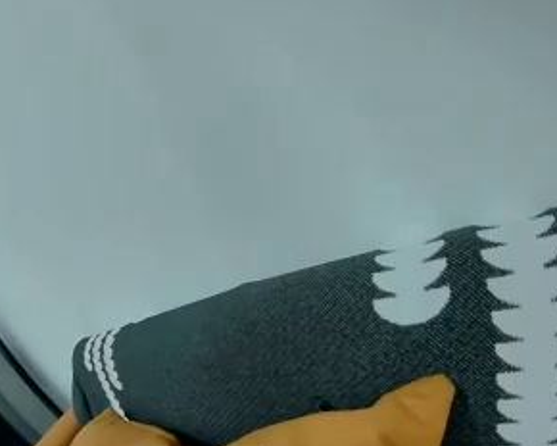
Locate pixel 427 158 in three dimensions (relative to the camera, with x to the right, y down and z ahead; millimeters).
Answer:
(91, -44, 173)

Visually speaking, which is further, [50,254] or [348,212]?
[50,254]

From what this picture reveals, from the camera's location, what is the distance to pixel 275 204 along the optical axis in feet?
0.788

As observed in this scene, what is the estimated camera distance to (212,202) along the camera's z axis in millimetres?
274

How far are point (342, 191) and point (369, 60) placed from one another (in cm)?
8.7

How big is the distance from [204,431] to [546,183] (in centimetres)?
36.4

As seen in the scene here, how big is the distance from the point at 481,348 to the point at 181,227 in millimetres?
284

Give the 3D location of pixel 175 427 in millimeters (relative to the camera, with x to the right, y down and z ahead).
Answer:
(-133, 235, 286)

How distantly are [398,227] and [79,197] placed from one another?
16.38 inches

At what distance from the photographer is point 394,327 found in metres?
0.146

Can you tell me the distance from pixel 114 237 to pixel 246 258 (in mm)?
220

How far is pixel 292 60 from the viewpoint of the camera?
19.9 centimetres

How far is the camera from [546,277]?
4.08 inches

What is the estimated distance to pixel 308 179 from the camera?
22.0 cm

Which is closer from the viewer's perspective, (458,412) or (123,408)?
(458,412)

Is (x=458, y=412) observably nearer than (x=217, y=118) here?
Yes

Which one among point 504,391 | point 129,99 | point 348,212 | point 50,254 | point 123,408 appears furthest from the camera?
point 50,254

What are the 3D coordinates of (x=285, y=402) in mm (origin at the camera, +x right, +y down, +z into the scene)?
(2, 134, 191)

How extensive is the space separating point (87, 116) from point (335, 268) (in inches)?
13.25

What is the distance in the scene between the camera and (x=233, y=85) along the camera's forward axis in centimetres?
22.7

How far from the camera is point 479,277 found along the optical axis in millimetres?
125

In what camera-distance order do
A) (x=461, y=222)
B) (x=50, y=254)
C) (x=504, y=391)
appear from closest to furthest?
(x=504, y=391), (x=461, y=222), (x=50, y=254)

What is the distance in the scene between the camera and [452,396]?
0.120 m
